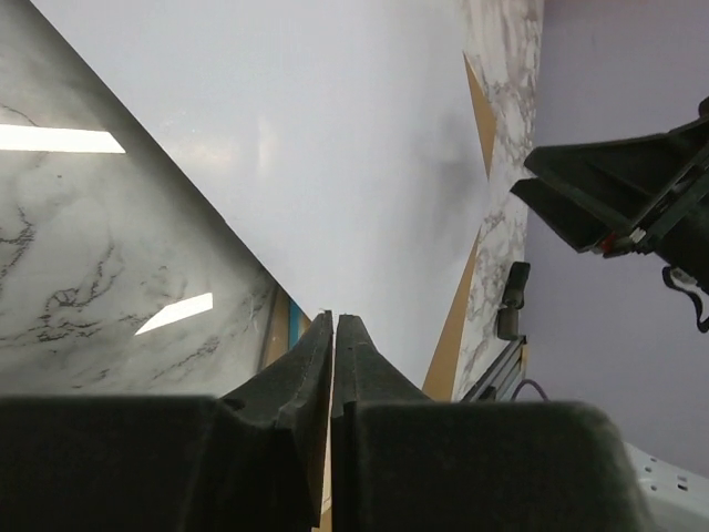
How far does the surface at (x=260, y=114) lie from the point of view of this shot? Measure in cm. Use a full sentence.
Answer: The z-distance from the camera to the surface at (x=260, y=114) is 18.9 cm.
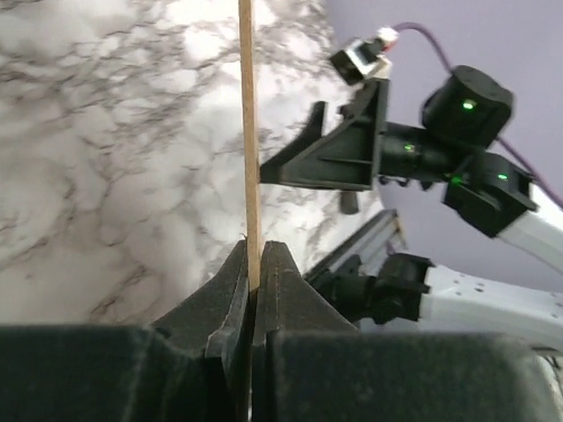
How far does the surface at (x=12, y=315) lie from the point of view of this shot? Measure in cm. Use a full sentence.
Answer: The z-distance from the camera to the surface at (x=12, y=315) is 32.6 cm.
